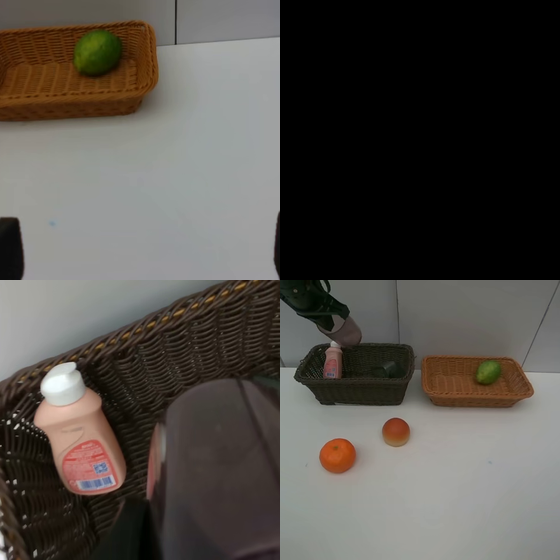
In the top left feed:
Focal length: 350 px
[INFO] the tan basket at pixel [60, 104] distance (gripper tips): 16 inches
